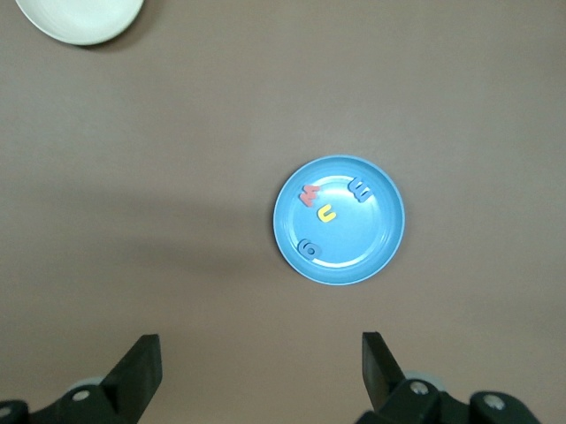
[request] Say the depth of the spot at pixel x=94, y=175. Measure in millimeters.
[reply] It's about 535 millimeters away.
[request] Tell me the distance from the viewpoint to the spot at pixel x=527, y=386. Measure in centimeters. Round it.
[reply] I'd estimate 56 centimeters.
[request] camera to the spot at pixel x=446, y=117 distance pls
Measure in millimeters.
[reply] 523 millimeters, roughly.
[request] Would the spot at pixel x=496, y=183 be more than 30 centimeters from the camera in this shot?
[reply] Yes.
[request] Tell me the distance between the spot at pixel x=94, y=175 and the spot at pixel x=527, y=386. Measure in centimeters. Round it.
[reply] approx 78 centimeters
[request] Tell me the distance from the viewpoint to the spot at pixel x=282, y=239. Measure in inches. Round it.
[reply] The camera is 21 inches from the spot at pixel x=282, y=239.
